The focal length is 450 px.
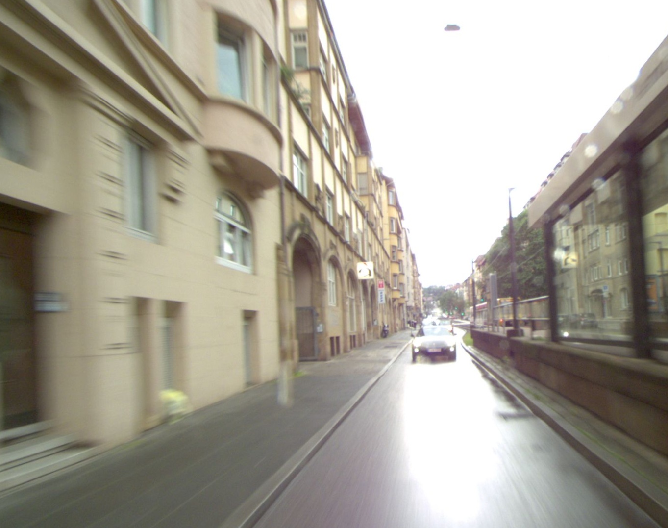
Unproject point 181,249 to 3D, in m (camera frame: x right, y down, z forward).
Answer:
(-2.50, -0.19, 8.62)

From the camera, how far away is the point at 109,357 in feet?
20.7

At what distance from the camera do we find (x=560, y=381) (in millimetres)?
6323

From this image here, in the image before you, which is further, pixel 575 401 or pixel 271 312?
pixel 271 312

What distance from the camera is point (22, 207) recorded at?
19.2 feet

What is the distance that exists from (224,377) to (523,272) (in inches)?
2115

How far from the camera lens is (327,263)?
61.0ft

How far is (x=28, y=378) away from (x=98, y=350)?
2.37 ft

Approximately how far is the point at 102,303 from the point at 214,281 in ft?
10.9

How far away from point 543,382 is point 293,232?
897 centimetres

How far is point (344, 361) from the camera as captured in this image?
60.6ft

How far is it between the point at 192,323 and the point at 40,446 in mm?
3126

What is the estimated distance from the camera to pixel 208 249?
375 inches

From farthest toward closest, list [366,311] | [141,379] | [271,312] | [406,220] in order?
[406,220], [366,311], [271,312], [141,379]

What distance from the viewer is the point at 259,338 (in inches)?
455

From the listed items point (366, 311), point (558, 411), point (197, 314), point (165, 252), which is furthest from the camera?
point (366, 311)

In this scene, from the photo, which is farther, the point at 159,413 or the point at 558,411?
the point at 159,413

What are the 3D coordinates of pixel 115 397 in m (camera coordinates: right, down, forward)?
(-2.68, 1.75, 6.28)

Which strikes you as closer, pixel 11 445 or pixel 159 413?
pixel 11 445

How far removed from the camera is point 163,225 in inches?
323

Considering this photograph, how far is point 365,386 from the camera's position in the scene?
10.8 meters

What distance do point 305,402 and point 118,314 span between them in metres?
4.08

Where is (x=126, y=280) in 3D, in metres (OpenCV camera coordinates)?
(-2.80, 0.29, 7.14)
